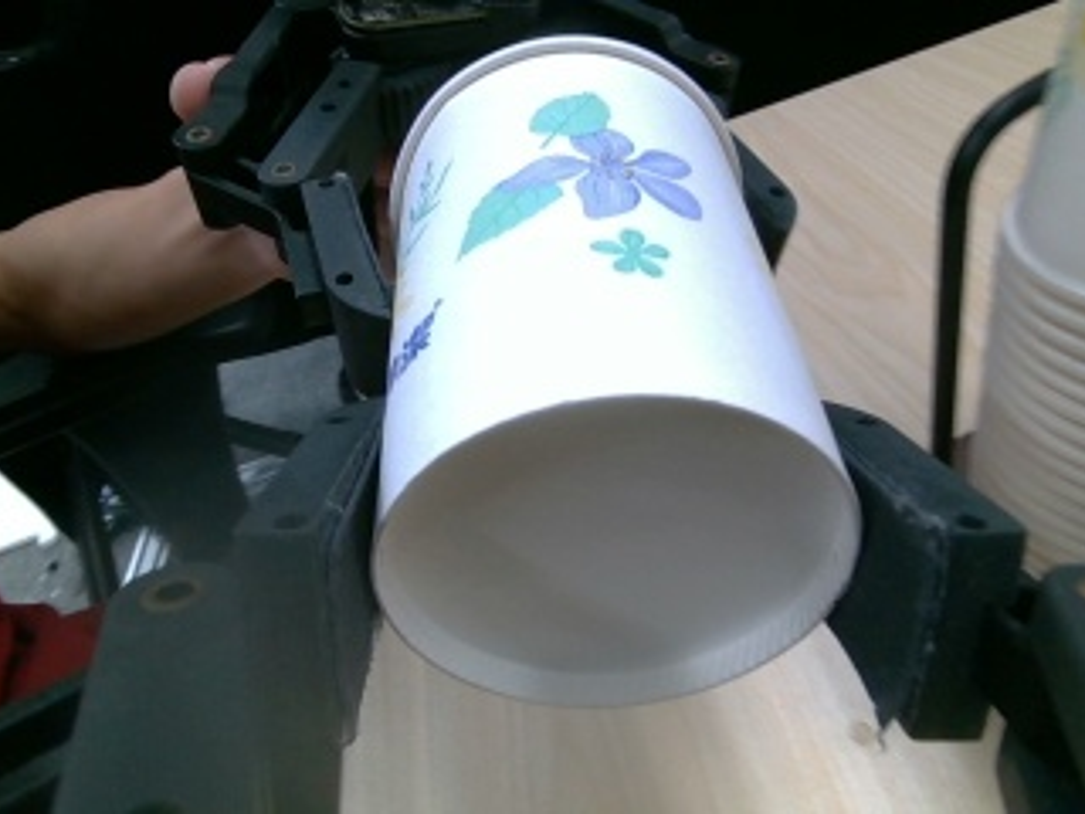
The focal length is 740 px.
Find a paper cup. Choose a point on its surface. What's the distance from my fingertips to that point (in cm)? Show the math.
Where the fingertips would meet: at (585, 449), depth ≈ 11.2 cm
Paper cup: at (615, 547), depth ≈ 7.1 cm
Forward = object depth − fingertip depth = 7.1 − 11.2 = -4.1 cm
Right of the fingertips ≈ 0.0 cm
Down from the fingertips ≈ 0.7 cm
Distance = √(forward² + right² + down²) = √((-4.1)² + 0.0² + 0.7²) = 4.2 cm
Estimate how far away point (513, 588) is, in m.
0.073
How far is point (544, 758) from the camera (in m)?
0.213
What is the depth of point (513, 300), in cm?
6.7
